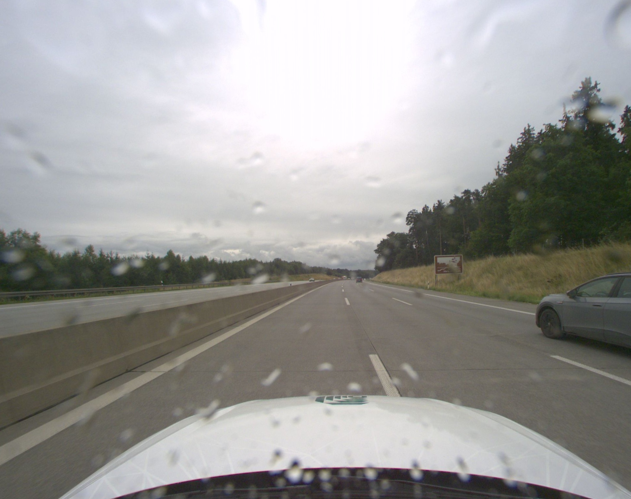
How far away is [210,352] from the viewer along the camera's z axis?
258 inches

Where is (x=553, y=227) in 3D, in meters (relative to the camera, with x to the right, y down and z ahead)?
(30.46, -2.76, 38.58)

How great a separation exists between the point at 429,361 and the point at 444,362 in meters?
0.27

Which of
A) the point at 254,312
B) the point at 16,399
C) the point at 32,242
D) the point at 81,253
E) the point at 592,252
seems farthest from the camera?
the point at 81,253

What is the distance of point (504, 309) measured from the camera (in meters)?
13.8

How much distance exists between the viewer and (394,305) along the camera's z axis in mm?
16584

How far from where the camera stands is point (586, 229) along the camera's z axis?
37.5 metres

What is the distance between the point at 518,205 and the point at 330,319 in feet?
139

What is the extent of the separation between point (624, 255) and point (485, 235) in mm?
39971

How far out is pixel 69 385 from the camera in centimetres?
421

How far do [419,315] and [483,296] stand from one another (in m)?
14.0

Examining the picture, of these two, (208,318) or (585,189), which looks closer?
(208,318)

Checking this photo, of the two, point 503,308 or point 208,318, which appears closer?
point 208,318

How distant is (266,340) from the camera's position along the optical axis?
7.62 meters

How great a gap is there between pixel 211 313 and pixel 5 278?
61.3m

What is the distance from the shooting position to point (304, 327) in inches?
378

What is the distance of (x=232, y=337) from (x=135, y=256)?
85.4 metres

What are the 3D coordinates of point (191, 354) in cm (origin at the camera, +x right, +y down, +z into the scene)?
(-247, 210, 637)

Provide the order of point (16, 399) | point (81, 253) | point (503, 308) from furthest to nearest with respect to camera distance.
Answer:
point (81, 253), point (503, 308), point (16, 399)

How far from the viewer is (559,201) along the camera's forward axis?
3486 cm

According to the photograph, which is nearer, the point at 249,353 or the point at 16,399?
the point at 16,399

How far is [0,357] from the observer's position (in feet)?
11.7

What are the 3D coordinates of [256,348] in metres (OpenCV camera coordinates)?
(-1.23, 2.11, 6.69)
